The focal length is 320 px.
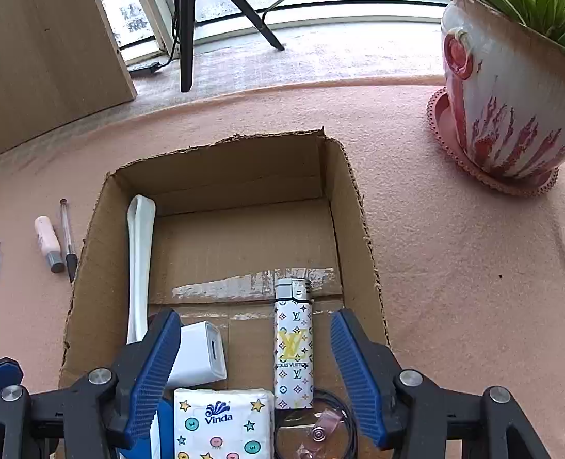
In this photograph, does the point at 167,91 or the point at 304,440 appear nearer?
the point at 304,440

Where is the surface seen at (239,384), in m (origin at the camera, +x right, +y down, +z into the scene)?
(-0.026, 0.098, 0.182)

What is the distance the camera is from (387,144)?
0.895 feet

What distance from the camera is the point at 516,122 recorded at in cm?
16.4

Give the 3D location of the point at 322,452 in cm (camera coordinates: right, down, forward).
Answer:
(2.6, 12.8, 15.0)

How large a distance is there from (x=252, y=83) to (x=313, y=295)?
0.270 m

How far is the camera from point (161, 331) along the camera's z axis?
9.6cm

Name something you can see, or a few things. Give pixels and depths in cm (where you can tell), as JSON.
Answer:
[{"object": "patterned lighter", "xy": [294, 345], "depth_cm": 17.8}, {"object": "white charger", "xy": [204, 351], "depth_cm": 16.6}, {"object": "potted plant", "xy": [522, 95]}, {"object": "white cable", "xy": [139, 257]}, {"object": "tissue pack", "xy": [224, 452], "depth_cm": 13.2}, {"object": "open cardboard box", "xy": [351, 205], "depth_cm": 18.1}]

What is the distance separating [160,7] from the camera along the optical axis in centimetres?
35.3

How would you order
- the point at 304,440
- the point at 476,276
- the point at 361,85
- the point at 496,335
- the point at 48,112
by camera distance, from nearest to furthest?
the point at 304,440 < the point at 496,335 < the point at 476,276 < the point at 361,85 < the point at 48,112

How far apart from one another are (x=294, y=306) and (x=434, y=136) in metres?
0.210

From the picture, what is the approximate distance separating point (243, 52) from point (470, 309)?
41.5 centimetres

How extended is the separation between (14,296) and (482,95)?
449 mm

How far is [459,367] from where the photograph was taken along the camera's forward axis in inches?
6.74

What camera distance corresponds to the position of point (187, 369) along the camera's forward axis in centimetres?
16.2

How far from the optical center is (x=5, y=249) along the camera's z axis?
10.69 inches

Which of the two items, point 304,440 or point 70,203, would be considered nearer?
point 304,440

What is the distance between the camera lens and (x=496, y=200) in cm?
22.9
